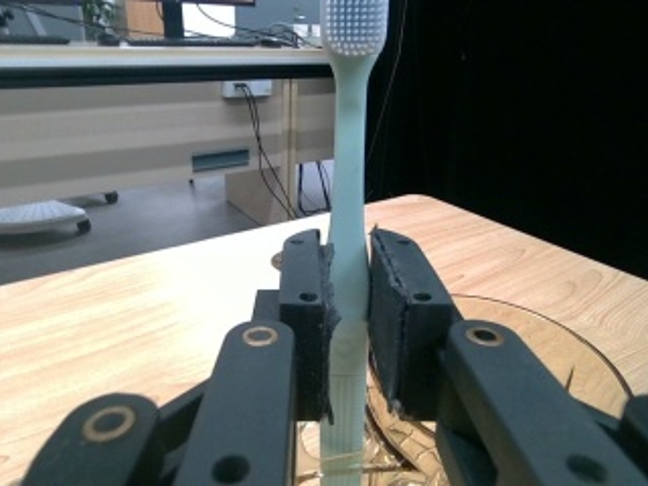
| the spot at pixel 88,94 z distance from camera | 1167 mm |
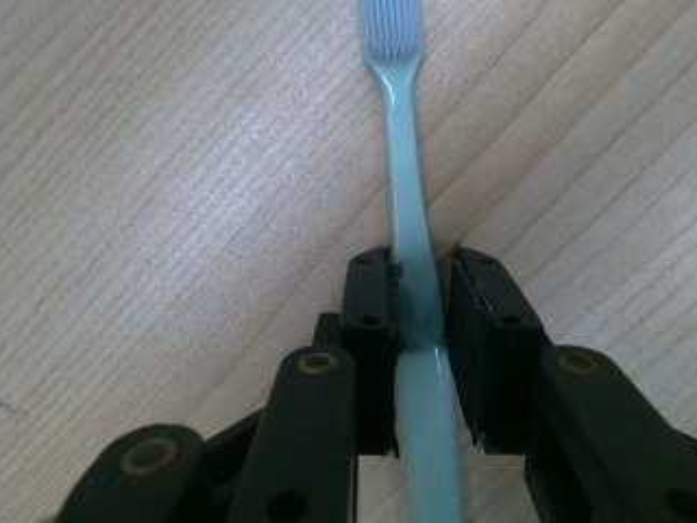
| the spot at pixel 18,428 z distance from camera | 124 mm |
